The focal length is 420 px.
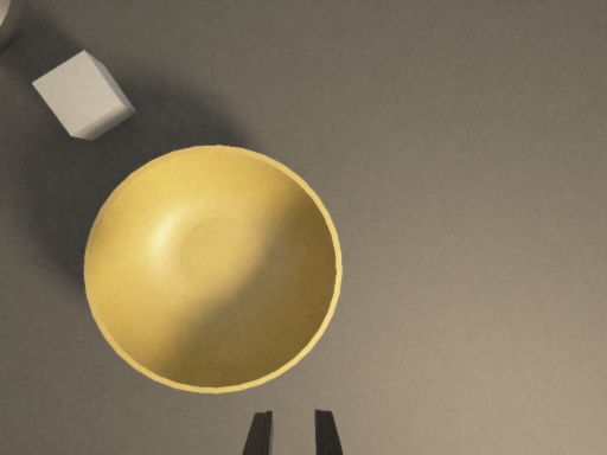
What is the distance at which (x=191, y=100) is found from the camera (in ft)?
0.818

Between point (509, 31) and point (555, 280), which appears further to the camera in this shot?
point (555, 280)

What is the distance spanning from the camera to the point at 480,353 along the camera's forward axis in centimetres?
29.7

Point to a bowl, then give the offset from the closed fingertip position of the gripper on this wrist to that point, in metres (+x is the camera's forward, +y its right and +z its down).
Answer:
(212, 269), offset (0.099, -0.052, -0.048)

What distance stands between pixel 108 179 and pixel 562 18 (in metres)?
0.305

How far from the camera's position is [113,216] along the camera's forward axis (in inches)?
8.46

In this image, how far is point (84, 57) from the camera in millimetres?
211

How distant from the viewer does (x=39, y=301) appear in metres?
0.251

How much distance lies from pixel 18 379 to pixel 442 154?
0.299 m

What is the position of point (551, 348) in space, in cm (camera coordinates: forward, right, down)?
(30.5, 18.0, 8.8)

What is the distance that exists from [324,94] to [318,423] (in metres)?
0.187

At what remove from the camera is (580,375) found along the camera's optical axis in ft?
1.021

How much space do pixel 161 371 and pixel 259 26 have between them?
203mm

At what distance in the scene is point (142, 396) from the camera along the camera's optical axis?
26.7 centimetres

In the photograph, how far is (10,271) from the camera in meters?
0.247

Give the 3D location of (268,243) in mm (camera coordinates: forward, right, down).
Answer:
(262, -22, 10)

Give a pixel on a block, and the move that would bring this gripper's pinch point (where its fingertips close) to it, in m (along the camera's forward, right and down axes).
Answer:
(84, 96), offset (0.053, -0.107, -0.140)

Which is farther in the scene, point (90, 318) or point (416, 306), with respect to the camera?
point (416, 306)

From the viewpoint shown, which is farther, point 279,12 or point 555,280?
point 555,280
